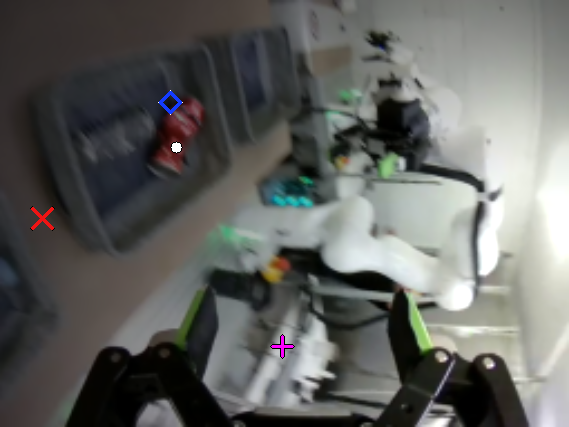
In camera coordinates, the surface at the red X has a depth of 30.7 cm.
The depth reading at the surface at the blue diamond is 49.0 cm.
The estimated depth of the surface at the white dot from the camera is 45.8 cm.
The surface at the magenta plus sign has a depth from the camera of 107.5 cm.
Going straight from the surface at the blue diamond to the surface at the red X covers 28.3 cm.
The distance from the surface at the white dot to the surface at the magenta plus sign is 84.5 cm.
